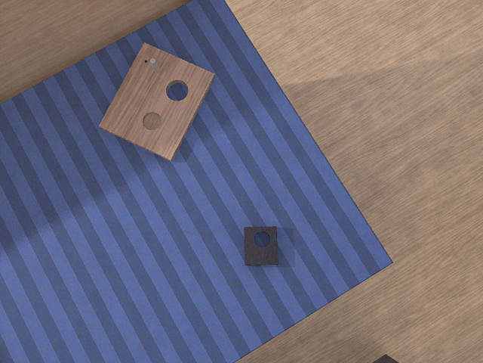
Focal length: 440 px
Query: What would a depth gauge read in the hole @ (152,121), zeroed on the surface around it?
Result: 0.009 meters.
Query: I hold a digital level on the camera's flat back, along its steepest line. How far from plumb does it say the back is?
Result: 80°.
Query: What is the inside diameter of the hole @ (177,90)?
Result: 0.044 meters.
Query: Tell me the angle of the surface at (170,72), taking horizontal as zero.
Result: 0°.
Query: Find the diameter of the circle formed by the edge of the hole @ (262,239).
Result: 0.030 meters.
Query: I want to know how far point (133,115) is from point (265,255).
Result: 0.364 meters.
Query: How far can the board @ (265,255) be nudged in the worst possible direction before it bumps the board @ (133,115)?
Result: 0.187 meters.
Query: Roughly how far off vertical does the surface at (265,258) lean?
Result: 90°.
